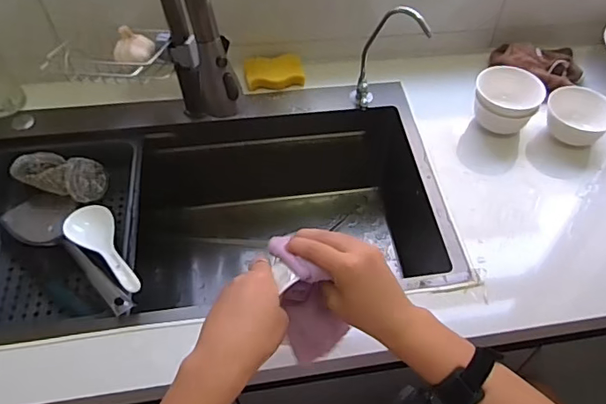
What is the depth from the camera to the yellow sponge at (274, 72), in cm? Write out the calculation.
Opposite edges: (243, 76), (304, 70)
Real span across the line of sight ≈ 11.4 cm
Apparent span = √((304 - 243)² + (76 - 70)²) = 61 px
Focal length ≈ 490 px
Distance from the camera = focal length × real span / apparent span = 490 × 11.4 / 61 = 91.6 cm
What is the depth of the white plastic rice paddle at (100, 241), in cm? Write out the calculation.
Opposite edges: (64, 221), (140, 288)
Real span across the line of sight ≈ 15.3 cm
Apparent span = √((140 - 64)² + (288 - 221)²) = 101 px
Distance from the camera = focal length × real span / apparent span = 490 × 15.3 / 101 = 74.2 cm
